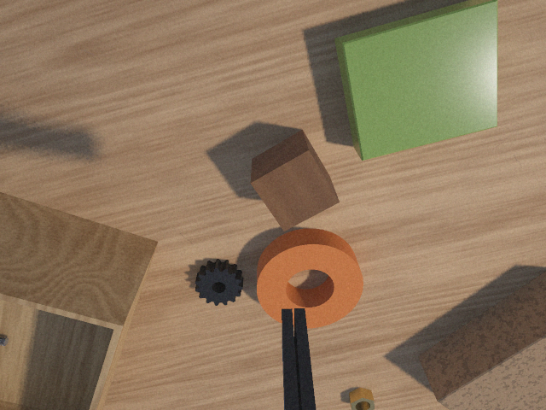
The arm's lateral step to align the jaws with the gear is 4.3 cm left.
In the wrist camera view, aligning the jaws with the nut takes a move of 6.8 cm right and 20.1 cm down.
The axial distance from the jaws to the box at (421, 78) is 10.7 cm.
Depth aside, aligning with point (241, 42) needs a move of 2.2 cm left and 7.4 cm up.
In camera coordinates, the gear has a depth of 27.6 cm.
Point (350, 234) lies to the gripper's right.
